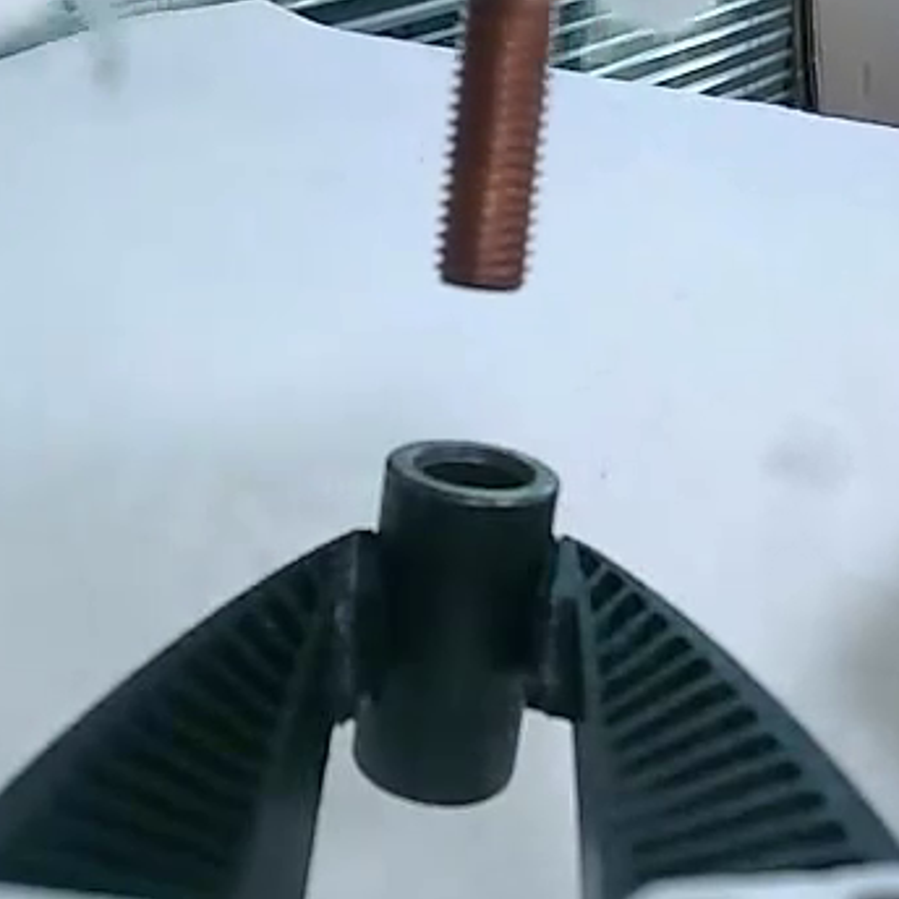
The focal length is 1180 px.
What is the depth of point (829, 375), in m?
0.29
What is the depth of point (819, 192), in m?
0.39
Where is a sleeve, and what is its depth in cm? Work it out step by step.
Location: (458, 625)
Opposite edges: (429, 804), (474, 443)
Apparent span = √((474 − 429)² + (804 − 443)²) = 364 px
Real span ≈ 3.9 cm
Distance from the camera = focal length × real span ÷ apparent span = 1180 × 3.9 ÷ 364 = 12.6 cm
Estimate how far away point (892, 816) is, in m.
0.17
